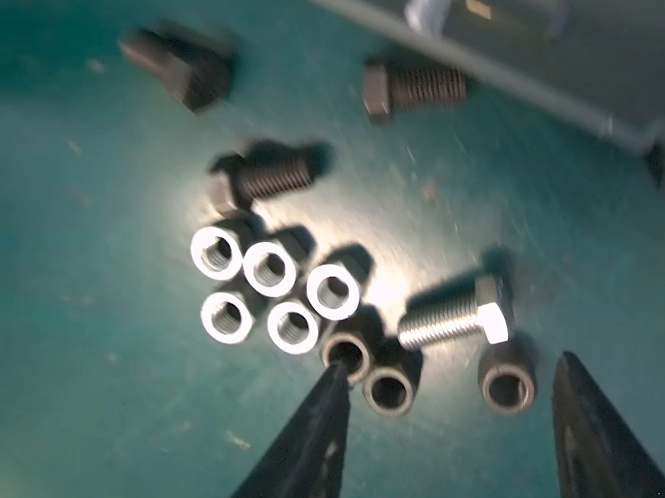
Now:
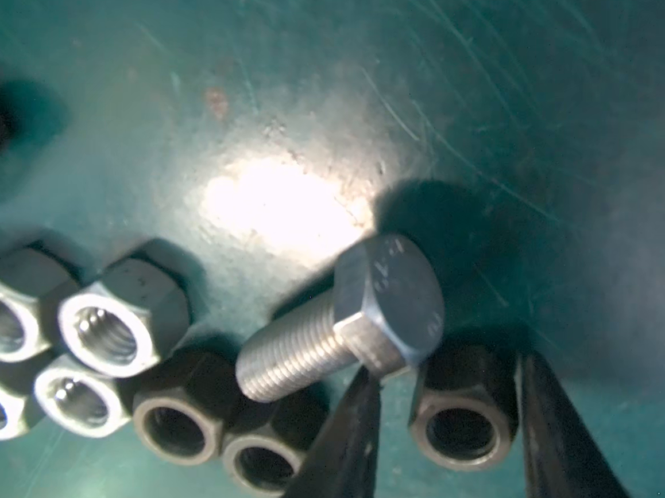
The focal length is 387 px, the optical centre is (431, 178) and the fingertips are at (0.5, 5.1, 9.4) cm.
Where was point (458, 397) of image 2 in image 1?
[513, 368]
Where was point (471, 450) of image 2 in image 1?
[509, 402]
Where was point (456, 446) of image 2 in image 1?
[500, 399]
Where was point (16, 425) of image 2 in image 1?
[242, 335]
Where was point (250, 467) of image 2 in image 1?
[376, 392]
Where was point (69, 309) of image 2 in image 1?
[319, 273]
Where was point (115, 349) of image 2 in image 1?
[329, 302]
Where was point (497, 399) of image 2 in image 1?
[529, 374]
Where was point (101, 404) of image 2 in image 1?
[303, 333]
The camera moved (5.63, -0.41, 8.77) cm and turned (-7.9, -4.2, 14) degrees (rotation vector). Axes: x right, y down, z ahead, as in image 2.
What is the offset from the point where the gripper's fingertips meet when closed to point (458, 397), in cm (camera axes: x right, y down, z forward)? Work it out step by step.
In image 1: (513, 368)
Lens distortion: small
Without the rotation = (513, 368) rotated by (7.9, 4.2, -14) degrees = (574, 282)
Shift in x = 574 − 458 = 116 px
Pixels from centre = 574 − 431 = 143 px
Depth = (focal length × move right − pixels from centre × move ahead) ÷ shift = (387 × 5.63 − 143 × 8.77) ÷ 116 = (2178.81 − 1254.11) ÷ 116 = 924.7 ÷ 116 = 8.0 cm
Right of the camera ≈ 0.5 cm
Down from the camera ≈ 4.2 cm
Offset = (right, down, depth) − fingertips = (0.5, 4.2, 8.0) − (0.5, 5.1, 9.4) = (0.0, -0.9, -1.4) cm
Would the fingertips close on that exact spot? maybe
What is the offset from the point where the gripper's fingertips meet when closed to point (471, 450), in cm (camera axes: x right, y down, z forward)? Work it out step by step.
In image 1: (509, 402)
Lens distortion: small
Without the rotation = (509, 402) rotated by (7.9, 4.2, -14) degrees = (577, 313)
Shift in y = 313 − 450 = -137 px
Pixels from centre = 313 − 178 = 135 px
Depth = (focal length × move down − pixels from centre × move ahead) ÷ shift = (387 × (-0.41) − 135 × 8.77) ÷ (-137) = (-158.67 − 1183.95) ÷ (-137) = -1342.62 ÷ (-137) = 9.8 cm
Right of the camera ≈ 1.0 cm
Down from the camera ≈ 6.4 cm
Offset = (right, down, depth) − fingertips = (1.0, 6.4, 9.8) − (0.5, 5.1, 9.4) = (0.5, 1.3, 0.4) cm
Would the fingertips close on that exact spot? maybe
